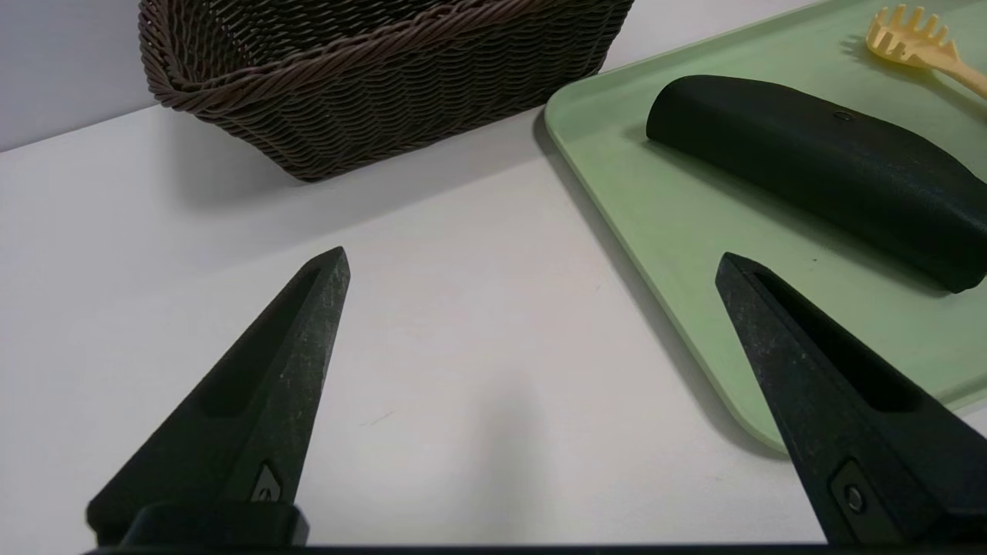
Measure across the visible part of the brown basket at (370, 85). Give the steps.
Real span ≈ 23.8 cm
Edge pixels: (149, 91), (555, 91)
Span in pixels = 555 - 149 = 406 px
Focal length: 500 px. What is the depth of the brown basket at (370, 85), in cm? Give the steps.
Depth = focal length × real span / span in pixels = 500 × 23.8 / 406 = 29.3 cm
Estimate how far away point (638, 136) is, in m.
0.323
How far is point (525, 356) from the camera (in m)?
0.249
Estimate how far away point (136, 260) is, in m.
0.321
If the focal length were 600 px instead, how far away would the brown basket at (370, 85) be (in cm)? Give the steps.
Depth = focal length × real span / span in pixels = 600 × 23.8 / 406 = 35.2 cm
